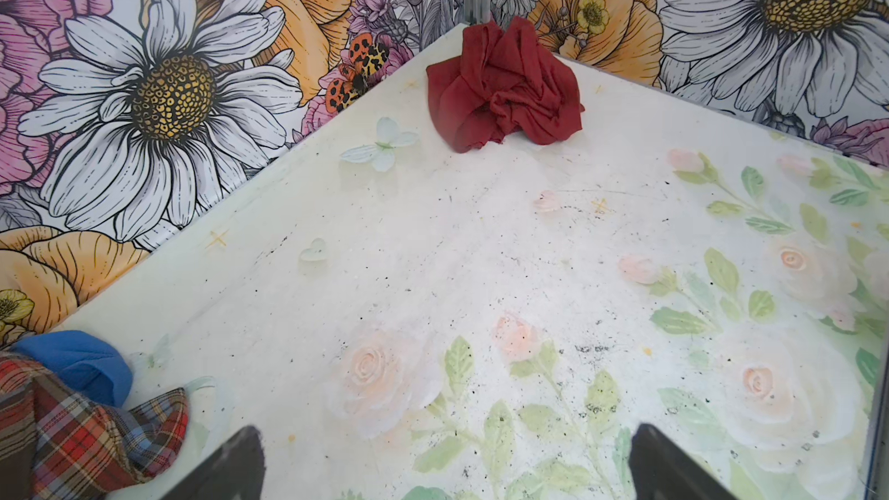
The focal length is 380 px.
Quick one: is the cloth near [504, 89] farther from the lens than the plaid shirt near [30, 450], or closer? farther
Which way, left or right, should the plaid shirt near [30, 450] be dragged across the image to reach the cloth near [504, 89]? right
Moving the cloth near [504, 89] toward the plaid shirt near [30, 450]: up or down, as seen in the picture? down
